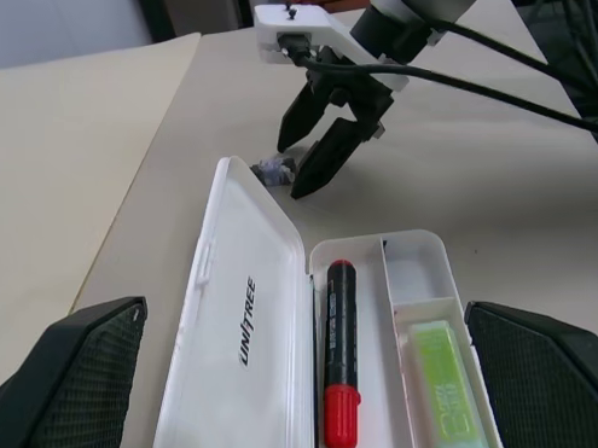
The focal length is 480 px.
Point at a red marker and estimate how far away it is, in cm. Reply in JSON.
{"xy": [342, 397], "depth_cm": 23.4}
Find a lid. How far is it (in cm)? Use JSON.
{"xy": [232, 446], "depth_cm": 18.0}
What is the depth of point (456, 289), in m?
0.282
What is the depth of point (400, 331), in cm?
26.6
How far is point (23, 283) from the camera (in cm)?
36.5
